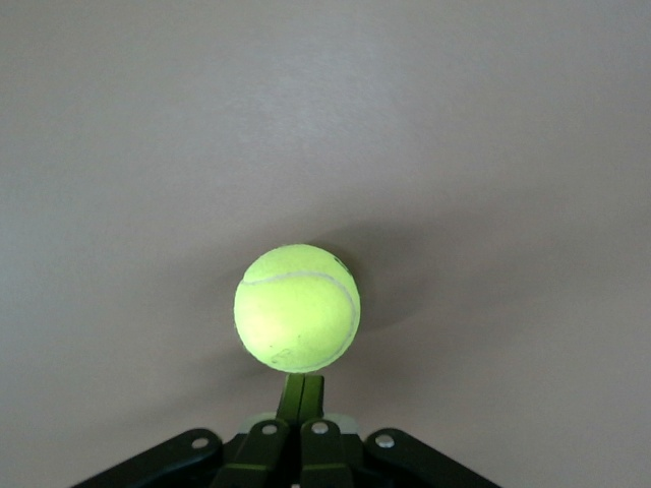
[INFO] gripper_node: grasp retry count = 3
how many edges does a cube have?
12 edges
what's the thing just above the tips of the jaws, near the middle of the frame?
It's a yellow-green tennis ball.
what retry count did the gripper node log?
The gripper node logged a grasp retry count of 3.
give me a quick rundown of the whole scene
A yellow-green tennis ball sits just beyond the tips of a black gripper on a plain grey surface. Soft shadows spread out around the ball, mostly to the right. Nothing else is in view.
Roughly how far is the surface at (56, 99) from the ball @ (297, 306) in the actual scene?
approximately 17.4 centimeters
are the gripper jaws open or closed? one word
Closed
